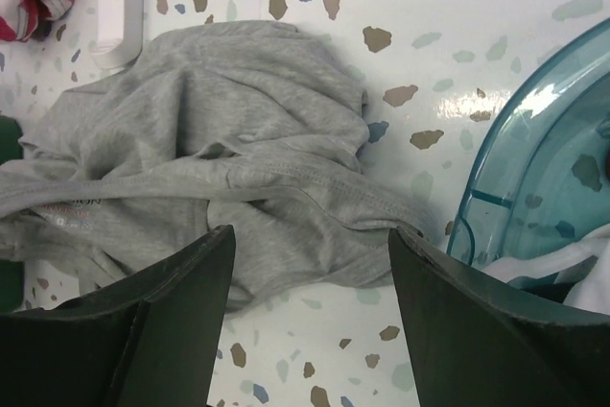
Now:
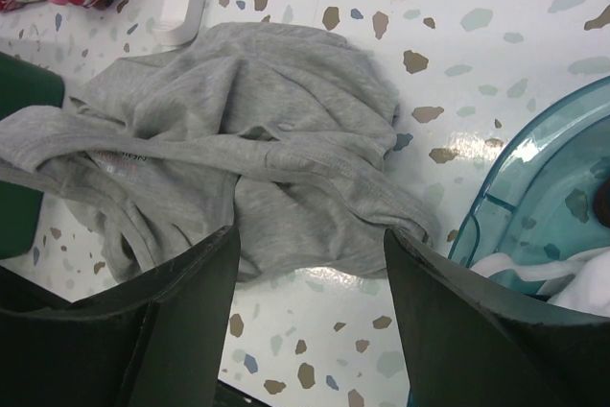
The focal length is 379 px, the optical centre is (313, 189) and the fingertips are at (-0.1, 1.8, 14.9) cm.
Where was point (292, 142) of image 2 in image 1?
[253, 156]
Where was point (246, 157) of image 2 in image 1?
[207, 181]
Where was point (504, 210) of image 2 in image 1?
[500, 207]
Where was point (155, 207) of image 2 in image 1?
[120, 252]
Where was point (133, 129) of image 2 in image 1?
[83, 169]
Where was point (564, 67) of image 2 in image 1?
[547, 15]
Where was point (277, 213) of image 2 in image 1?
[257, 232]
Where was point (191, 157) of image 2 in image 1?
[149, 191]
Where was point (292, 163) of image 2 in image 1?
[256, 180]
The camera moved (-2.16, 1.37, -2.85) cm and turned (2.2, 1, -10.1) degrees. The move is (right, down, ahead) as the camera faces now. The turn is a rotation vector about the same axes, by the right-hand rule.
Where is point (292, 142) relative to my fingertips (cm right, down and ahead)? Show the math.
In image 1: (253, 156)
Lens distortion: small
With the camera's turn undone = (253, 156) rotated by (-2.2, -1, 10.1) degrees = (252, 160)
Disparity in x = 252 - 292 = -40 px
Pixels from centre = 252 - 313 = -61 px
Depth = (focal length * move right - pixels from centre * move ahead) / disparity = (379 * (-2.16) - (-61) * (-2.85)) / (-40) = (-818.64 - 173.85) / (-40) = -992.49 / (-40) = 24.8 cm
Right of the camera = (x - centre x) * depth / focal length = (292 - 313) * 24.8 / 379 = -1.4 cm
Down from the camera = (y - centre y) * depth / focal length = (142 - 189) * 24.8 / 379 = -3.1 cm
From the fingertips = (right, down, depth) - fingertips = (-1.4, -3.1, 24.8) - (-0.1, 1.8, 14.9) = (-1.3, -4.9, 9.9) cm
Between the fingers? no
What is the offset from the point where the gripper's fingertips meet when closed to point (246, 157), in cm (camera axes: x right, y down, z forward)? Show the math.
In image 1: (207, 181)
Lens distortion: small
With the camera's turn undone = (207, 181) rotated by (-2.2, -1, 10.1) degrees = (202, 176)
Disparity in x = 202 - 246 = -44 px
Pixels from centre = 202 - 313 = -111 px
Depth = (focal length * move right - pixels from centre * move ahead) / disparity = (379 * (-2.16) - (-111) * (-2.85)) / (-44) = (-818.64 - 316.35) / (-44) = -1134.99 / (-44) = 25.8 cm
Right of the camera = (x - centre x) * depth / focal length = (246 - 313) * 25.8 / 379 = -4.6 cm
Down from the camera = (y - centre y) * depth / focal length = (157 - 189) * 25.8 / 379 = -2.2 cm
From the fingertips = (right, down, depth) - fingertips = (-4.6, -2.2, 25.8) - (-0.1, 1.8, 14.9) = (-4.5, -4.0, 10.9) cm
Between the fingers? no
